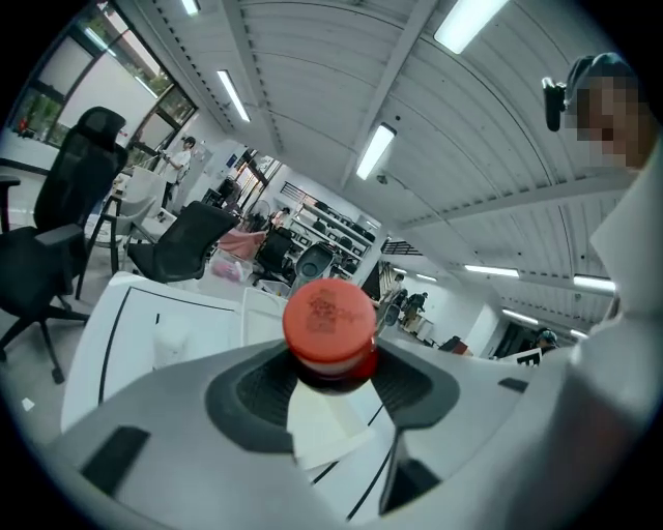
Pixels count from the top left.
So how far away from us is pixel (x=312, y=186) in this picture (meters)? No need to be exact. 4.85 m
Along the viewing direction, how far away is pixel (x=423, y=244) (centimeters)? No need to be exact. 397 cm
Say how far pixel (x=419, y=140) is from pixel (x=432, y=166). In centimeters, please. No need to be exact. 43 cm
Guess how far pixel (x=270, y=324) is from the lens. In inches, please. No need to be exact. 13 in
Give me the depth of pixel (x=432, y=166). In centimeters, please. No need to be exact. 172 cm
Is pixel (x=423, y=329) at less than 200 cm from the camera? no
